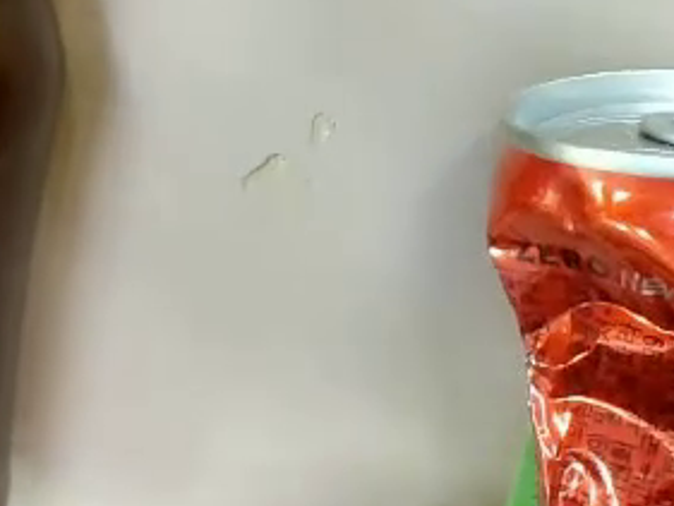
<question>Kindly provide the distance between the surface at column 492, row 133 and the surface at column 468, row 209.</question>
<answer>1.4 cm</answer>
<question>Quick one: depth of the surface at column 620, row 456?
A: 9.5 cm
B: 19.6 cm
C: 40.7 cm
D: 84.3 cm</question>
<answer>A</answer>
<question>Compute the depth of the surface at column 257, row 492 in camera coordinates.
A: 37.8 cm
B: 17.4 cm</question>
<answer>B</answer>
<question>Which is farther away in this picture, the surface at column 492, row 133 or the surface at column 70, row 423?
A: the surface at column 492, row 133
B: the surface at column 70, row 423</question>
<answer>B</answer>
<question>At what distance from the camera does the surface at column 468, row 209 appear?
A: 28.6 cm
B: 14.2 cm
C: 7.1 cm</question>
<answer>B</answer>
<question>closest to cam between the surface at column 560, row 490 and the surface at column 243, row 253?
A: the surface at column 243, row 253
B: the surface at column 560, row 490</question>
<answer>B</answer>
